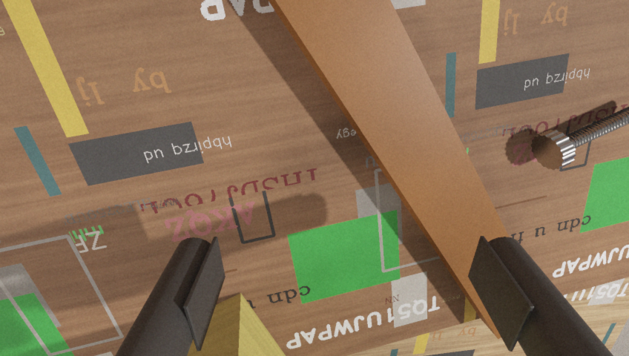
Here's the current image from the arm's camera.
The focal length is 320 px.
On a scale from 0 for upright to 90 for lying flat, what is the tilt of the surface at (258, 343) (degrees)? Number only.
0
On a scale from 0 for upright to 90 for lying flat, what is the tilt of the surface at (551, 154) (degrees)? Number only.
0
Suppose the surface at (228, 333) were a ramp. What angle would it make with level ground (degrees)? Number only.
90
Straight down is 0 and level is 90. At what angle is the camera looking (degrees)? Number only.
24
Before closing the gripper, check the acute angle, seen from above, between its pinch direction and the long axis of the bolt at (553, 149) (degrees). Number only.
21
